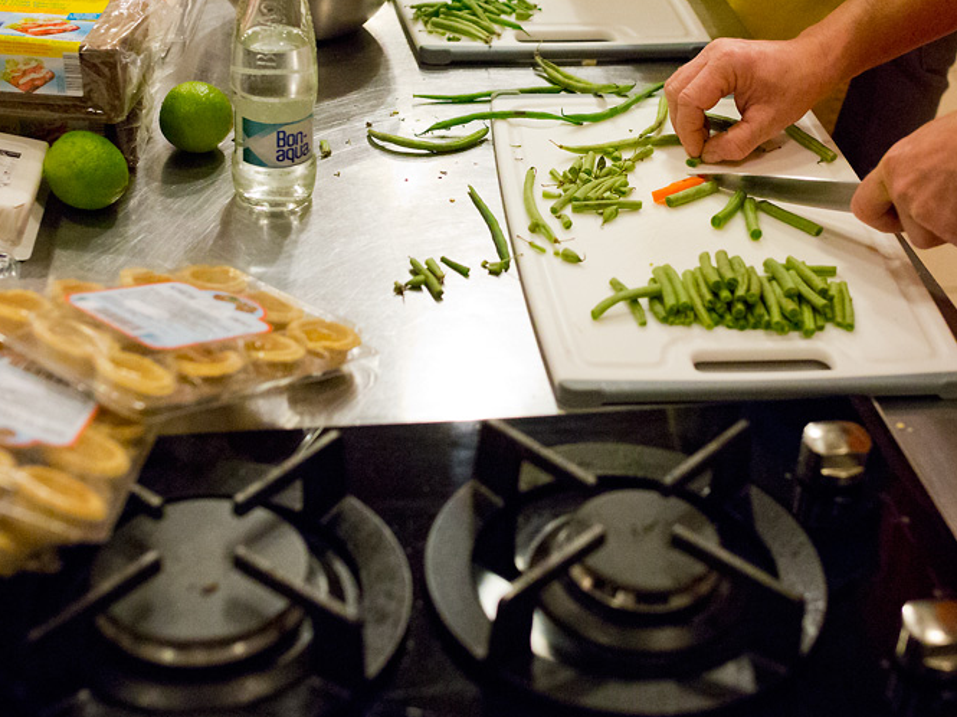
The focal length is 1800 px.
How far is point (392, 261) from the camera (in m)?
1.130
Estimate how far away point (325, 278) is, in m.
1.107
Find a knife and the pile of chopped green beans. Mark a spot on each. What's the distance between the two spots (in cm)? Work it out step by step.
Knife: at (848, 189), depth ~ 121.1 cm
Pile of chopped green beans: at (737, 294), depth ~ 108.6 cm
Offset across the image ~ 11.0 cm
Depth offset = 121.1 - 108.6 = 12.5 cm
Total distance = sqrt(offset across the image**2 + depth offset**2) = sqrt(11.0**2 + 12.5**2) = 16.7 cm
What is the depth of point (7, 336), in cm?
92.3
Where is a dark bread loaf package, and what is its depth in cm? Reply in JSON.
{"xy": [17, 56], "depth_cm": 110.4}
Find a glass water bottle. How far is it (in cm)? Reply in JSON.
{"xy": [274, 62], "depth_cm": 114.2}
